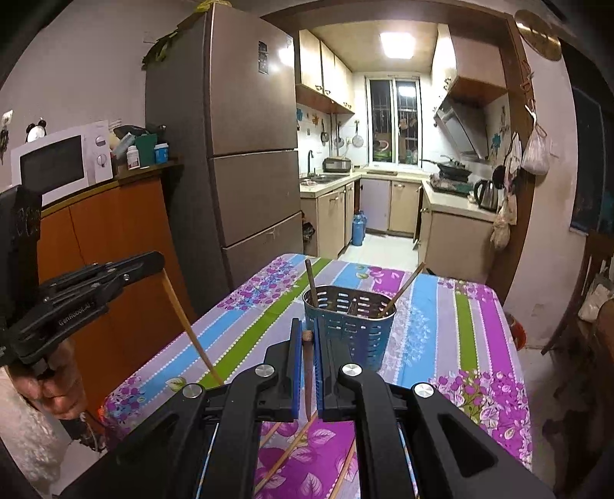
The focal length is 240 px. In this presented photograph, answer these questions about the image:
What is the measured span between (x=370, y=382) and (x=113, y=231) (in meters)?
0.922

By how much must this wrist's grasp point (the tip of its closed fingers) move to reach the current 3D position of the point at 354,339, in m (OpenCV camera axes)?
(0.076, 0.087, 0.229)

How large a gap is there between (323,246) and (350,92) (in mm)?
2189

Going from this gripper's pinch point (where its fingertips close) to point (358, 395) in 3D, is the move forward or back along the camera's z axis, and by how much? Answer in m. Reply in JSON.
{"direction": "back", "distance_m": 0.064}

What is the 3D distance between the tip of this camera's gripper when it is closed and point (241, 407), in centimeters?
7.4

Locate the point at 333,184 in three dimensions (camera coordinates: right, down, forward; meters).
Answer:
(0.242, -0.677, 1.986)

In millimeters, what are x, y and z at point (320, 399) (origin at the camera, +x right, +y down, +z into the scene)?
(5, 46, 70)

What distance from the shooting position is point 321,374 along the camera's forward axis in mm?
81

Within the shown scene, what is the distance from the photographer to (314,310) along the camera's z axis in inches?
14.44

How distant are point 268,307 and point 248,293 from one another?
0.096m

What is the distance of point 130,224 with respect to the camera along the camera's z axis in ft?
2.291

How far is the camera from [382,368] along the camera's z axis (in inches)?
15.74

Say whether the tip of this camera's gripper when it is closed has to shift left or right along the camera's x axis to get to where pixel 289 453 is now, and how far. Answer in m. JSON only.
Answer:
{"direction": "left", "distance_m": 0.025}

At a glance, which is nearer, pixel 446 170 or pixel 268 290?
pixel 268 290

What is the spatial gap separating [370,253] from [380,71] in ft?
8.437

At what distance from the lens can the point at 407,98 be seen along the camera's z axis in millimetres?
2498

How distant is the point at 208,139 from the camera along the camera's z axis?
27.58 inches

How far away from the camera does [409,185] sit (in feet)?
8.332

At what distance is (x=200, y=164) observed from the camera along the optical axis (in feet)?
2.533

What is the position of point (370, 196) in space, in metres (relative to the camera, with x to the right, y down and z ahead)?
(0.819, -0.823, 2.817)

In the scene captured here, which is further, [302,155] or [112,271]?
[302,155]

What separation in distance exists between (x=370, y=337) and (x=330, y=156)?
322.3 centimetres

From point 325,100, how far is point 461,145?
147.3cm

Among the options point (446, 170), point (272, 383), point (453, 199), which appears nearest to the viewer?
point (272, 383)

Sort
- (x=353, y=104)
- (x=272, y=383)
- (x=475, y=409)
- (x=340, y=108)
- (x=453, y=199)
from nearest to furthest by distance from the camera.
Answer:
1. (x=272, y=383)
2. (x=475, y=409)
3. (x=453, y=199)
4. (x=340, y=108)
5. (x=353, y=104)

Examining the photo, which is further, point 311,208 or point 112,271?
point 311,208

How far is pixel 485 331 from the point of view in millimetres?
432
